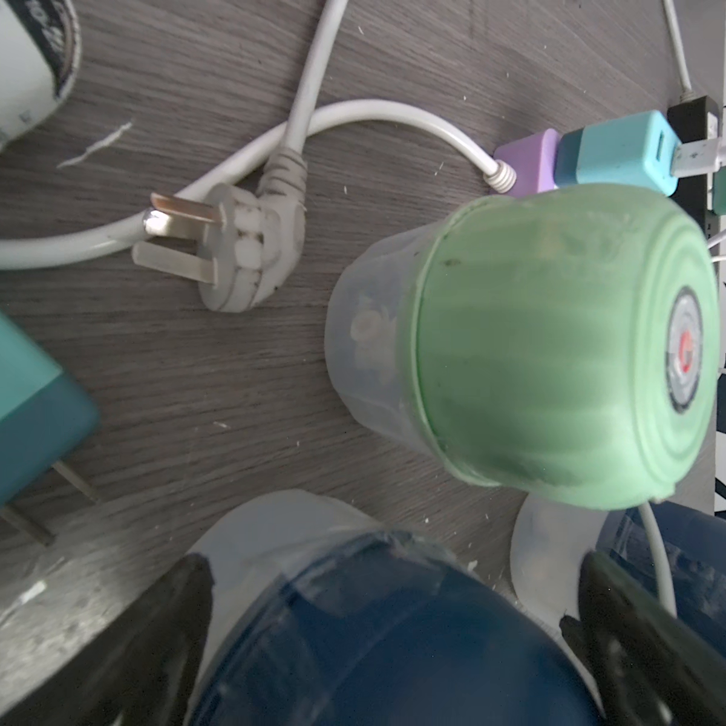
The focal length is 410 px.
(1) If this photo were flipped left to right, which half would the white plug at [227, 251] appear in, right or left?
Solution: right
(2) In normalised coordinates running from -1 at the left edge to +1 at the right edge, is the white plug at [227, 251]'s horizontal coordinate negative or positive?
Solution: negative
